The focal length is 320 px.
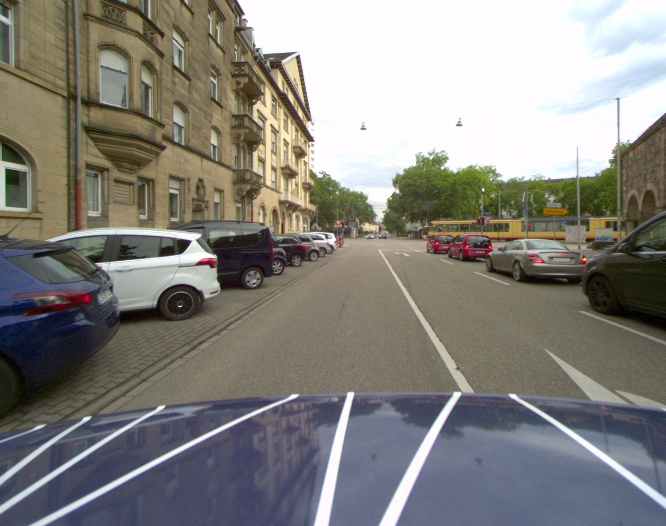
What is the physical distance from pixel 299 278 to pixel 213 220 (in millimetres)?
9325

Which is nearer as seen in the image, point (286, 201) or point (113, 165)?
point (113, 165)

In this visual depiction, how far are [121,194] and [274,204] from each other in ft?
59.1

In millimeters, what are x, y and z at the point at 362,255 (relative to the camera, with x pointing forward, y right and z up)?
(24165, 2307, 658)

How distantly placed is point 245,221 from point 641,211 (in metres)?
25.4

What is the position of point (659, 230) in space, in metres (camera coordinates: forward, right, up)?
(4.33, 4.80, 0.47)

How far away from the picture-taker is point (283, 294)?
9046 mm

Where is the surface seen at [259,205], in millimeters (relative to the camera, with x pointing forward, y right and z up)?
(26010, -5943, 4795)

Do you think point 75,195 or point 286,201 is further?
point 286,201

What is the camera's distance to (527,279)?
8.73m

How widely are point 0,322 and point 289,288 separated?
744cm

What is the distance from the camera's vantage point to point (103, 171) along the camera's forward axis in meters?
11.2

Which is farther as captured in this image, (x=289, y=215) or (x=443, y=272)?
(x=289, y=215)

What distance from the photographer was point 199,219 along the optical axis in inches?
717

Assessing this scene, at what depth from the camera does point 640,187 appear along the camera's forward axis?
17414 millimetres

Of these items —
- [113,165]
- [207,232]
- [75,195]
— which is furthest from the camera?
[113,165]

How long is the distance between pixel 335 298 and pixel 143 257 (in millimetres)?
4407

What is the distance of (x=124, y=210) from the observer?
12.2 meters

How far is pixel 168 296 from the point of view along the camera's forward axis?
5.49 meters

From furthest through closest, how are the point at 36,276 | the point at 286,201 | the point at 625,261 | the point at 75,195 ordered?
the point at 286,201, the point at 75,195, the point at 625,261, the point at 36,276

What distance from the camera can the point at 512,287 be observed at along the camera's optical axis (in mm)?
9086

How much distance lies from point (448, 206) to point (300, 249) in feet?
220

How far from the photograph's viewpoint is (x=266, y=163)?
27473 mm
